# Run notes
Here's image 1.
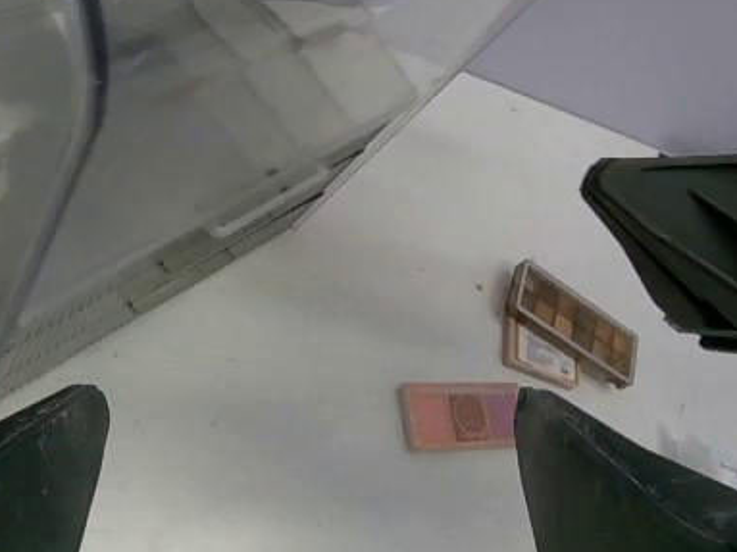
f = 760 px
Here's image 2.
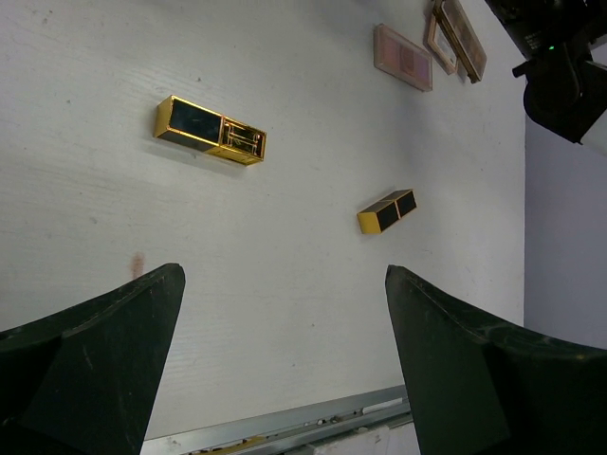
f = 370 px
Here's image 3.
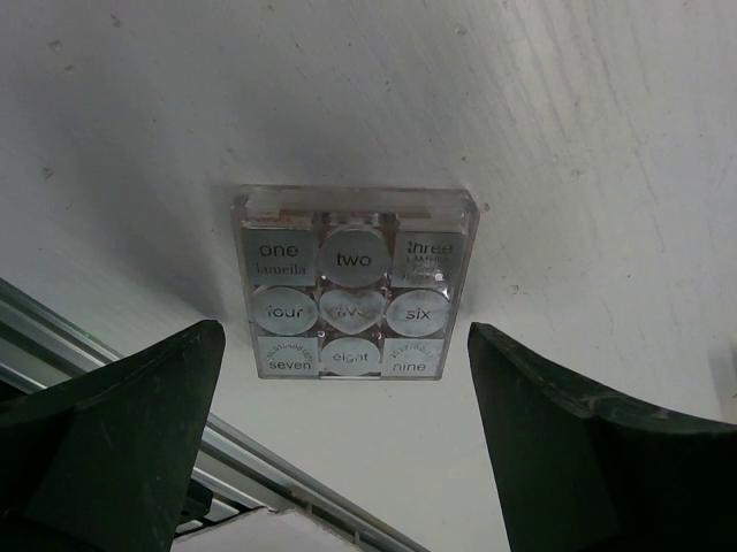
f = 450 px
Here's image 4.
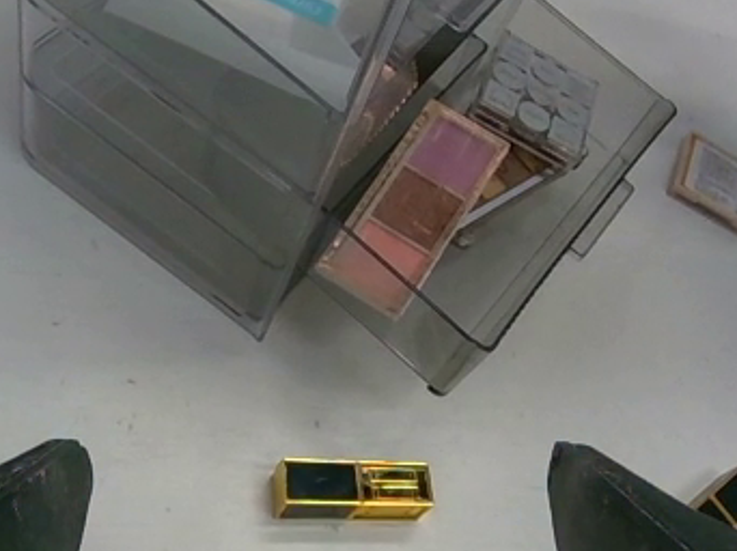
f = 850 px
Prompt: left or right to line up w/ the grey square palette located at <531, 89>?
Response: right

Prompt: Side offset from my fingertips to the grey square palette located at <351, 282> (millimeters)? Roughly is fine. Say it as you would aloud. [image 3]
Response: right three millimetres

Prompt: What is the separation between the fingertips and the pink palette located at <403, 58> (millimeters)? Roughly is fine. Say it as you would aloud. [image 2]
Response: three hundred seventy-two millimetres

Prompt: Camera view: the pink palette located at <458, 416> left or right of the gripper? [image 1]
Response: right

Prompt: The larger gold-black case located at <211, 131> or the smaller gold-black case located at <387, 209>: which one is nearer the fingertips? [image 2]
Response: the larger gold-black case

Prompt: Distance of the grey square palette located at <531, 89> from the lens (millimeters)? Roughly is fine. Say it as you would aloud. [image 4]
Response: four hundred sixty-six millimetres

